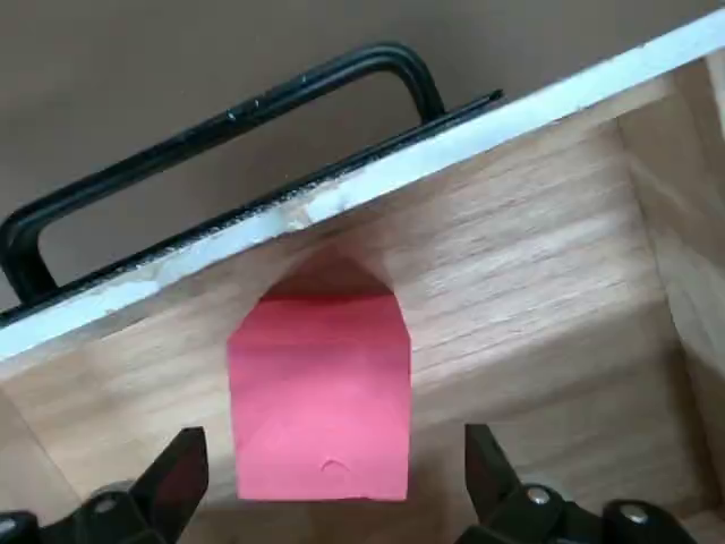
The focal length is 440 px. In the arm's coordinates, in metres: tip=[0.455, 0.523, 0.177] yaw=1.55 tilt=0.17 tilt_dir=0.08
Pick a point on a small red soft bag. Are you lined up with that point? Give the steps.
Small red soft bag: at (322, 398)
Spot straight below the gripper: (339, 427)
Gap right in the picture ≈ -0.004 m
Gap up in the picture ≈ 0.018 m
Picture right, in the arm's axes = (cos(yaw), sin(yaw)) = (cos(1.55), sin(1.55)) = (0.021, 1.000)
Picture up, in the arm's axes = (-sin(yaw), cos(yaw)) = (-1.000, 0.021)
Move = gap right × picture right + gap up × picture up = -0.004 × (0.021, 1.000) + 0.018 × (-1.000, 0.021) = (-0.018, -0.004) m
Goal = tip + move = (0.455, 0.523) + (-0.018, -0.004) = (0.437, 0.519) m
Length of the move = √((-0.018)² + (-0.004)²) = 0.018 m
Lined up (within 0.02 m)? 0.018 < 0.02, so yes
